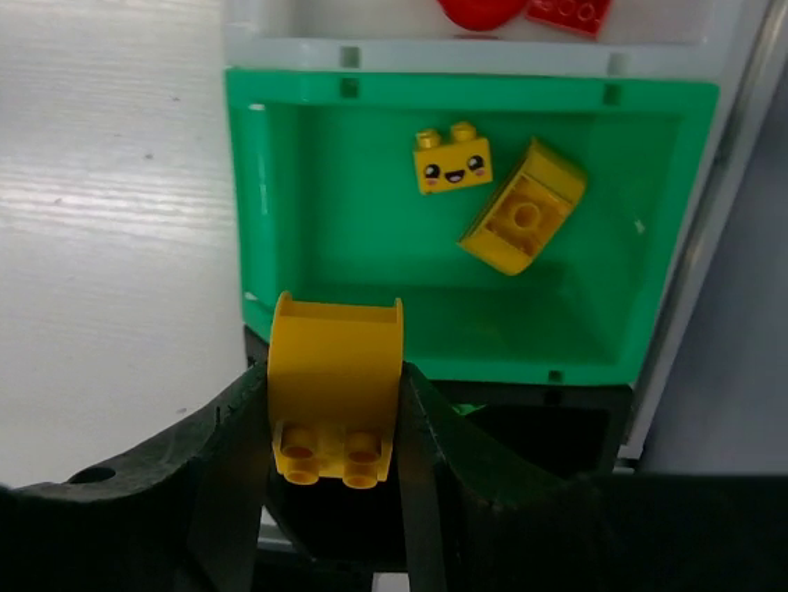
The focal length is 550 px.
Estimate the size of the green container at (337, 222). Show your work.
Real size ≈ 18.1 cm
Edge pixels: (240, 222), (677, 234)
Size in pixels = √((677 - 240)² + (234 - 222)²) = 437 px
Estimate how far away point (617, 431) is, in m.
0.239
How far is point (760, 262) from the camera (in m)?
0.280
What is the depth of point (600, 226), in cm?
25.0
